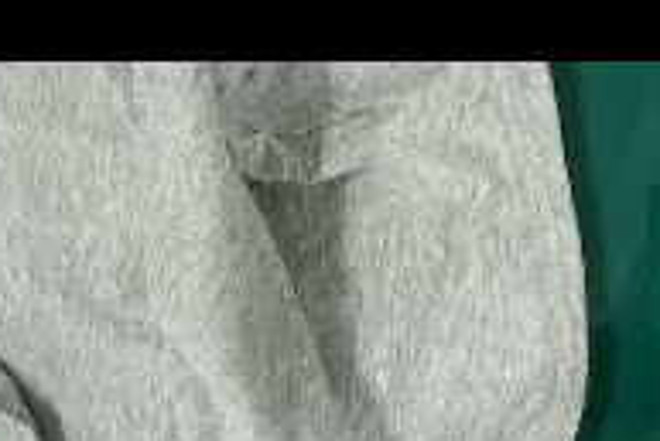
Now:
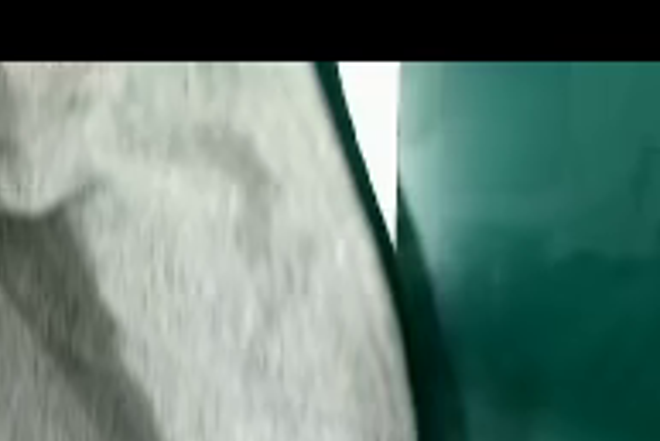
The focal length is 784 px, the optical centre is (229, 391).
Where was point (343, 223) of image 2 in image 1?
[556, 219]
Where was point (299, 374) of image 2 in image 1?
[494, 323]
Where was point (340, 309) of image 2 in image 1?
[539, 278]
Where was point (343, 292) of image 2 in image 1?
[545, 266]
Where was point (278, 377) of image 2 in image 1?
[476, 325]
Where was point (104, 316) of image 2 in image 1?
[339, 269]
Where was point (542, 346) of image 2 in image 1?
out of view
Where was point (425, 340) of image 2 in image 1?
[595, 307]
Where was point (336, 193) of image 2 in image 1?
[556, 198]
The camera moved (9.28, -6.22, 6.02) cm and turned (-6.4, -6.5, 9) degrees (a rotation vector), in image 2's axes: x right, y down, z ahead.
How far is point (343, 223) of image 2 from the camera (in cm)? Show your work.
In image 1: (556, 219)
Lens distortion: small
With the camera's turn undone = (556, 219) rotated by (6.4, 6.5, -9) degrees = (638, 50)
Parallax in x = 638 - 343 = 295 px
Pixels from centre = 638 - 229 = 409 px
Depth = (focal length * move right - pixels from centre * move ahead) / parallax = (784 * 9.28 - 409 * 6.02) / 295 = (7275.52 - 2462.18) / 295 = 4813.34 / 295 = 16.3 cm
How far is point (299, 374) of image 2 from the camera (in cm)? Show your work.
In image 1: (494, 323)
Lens distortion: small
With the camera's turn undone = (494, 323) rotated by (6.4, 6.5, -9) degrees = (581, 178)
Parallax in x = 581 - 299 = 282 px
Pixels from centre = 581 - 229 = 352 px
Depth = (focal length * move right - pixels from centre * move ahead) / parallax = (784 * 9.28 - 352 * 6.02) / 282 = (7275.52 - 2119.04) / 282 = 5156.48 / 282 = 18.3 cm
